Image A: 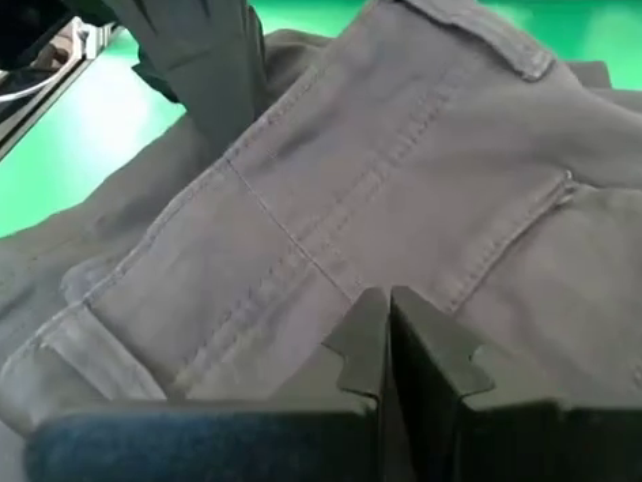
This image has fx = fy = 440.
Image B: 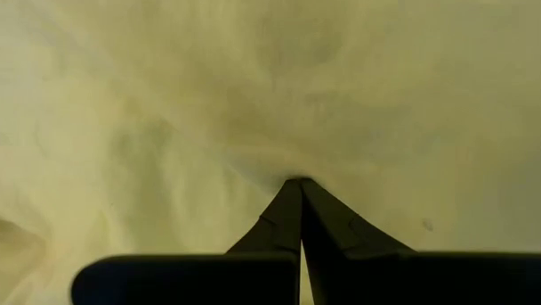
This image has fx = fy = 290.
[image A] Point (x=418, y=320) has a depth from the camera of 8.3 centimeters.
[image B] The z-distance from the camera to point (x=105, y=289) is 3.5 centimeters.
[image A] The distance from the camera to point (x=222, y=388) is 12.3 centimeters.
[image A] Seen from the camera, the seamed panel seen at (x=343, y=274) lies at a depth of 13.3 centimeters.
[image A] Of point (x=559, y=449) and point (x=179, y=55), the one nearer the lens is point (x=559, y=449).
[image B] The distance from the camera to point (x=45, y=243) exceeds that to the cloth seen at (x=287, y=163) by 3.8 centimeters.
